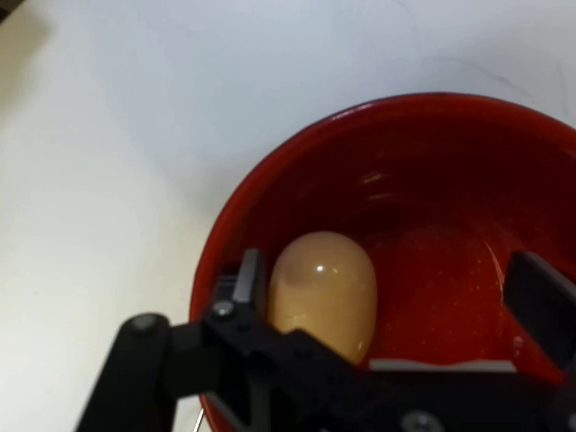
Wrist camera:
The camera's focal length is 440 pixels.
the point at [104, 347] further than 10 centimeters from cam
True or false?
True
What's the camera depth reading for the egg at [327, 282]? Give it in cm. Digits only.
18.1
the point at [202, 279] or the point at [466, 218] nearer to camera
point at [202, 279]
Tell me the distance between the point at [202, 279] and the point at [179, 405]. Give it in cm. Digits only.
10.2
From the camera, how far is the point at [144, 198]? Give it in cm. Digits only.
22.0
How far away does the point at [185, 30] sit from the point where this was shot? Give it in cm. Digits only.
20.9
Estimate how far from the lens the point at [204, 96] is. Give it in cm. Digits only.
21.2
